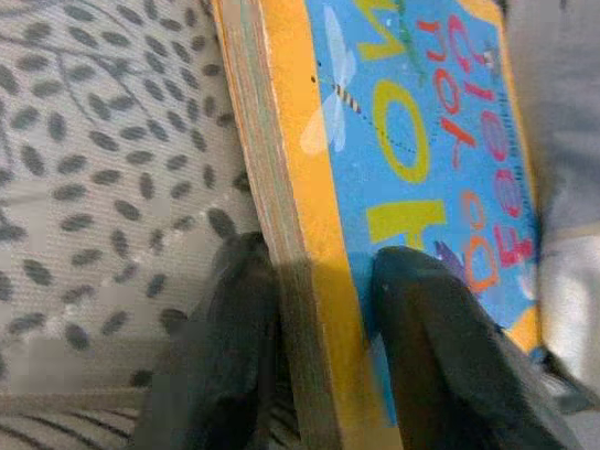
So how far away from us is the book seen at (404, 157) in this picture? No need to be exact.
Somewhere near 13 centimetres.
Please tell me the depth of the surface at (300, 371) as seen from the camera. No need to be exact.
It's roughly 9 centimetres from the lens.
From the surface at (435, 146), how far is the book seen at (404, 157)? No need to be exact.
About 2 centimetres, straight-line.
